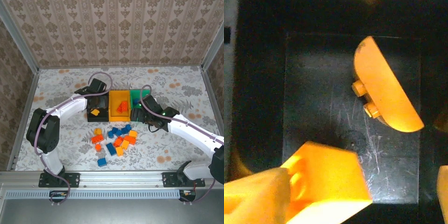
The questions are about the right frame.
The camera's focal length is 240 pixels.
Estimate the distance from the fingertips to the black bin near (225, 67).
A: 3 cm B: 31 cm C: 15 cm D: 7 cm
D
